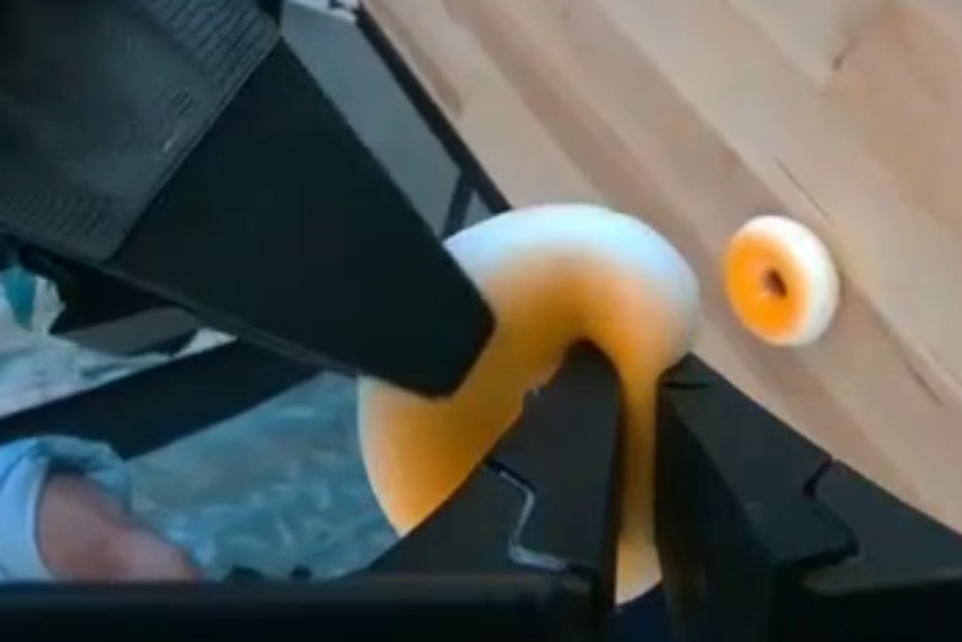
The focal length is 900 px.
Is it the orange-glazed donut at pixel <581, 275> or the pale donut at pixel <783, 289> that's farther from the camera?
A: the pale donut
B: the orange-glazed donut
A
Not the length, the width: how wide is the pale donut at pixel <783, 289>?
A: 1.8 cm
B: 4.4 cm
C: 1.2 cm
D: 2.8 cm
B
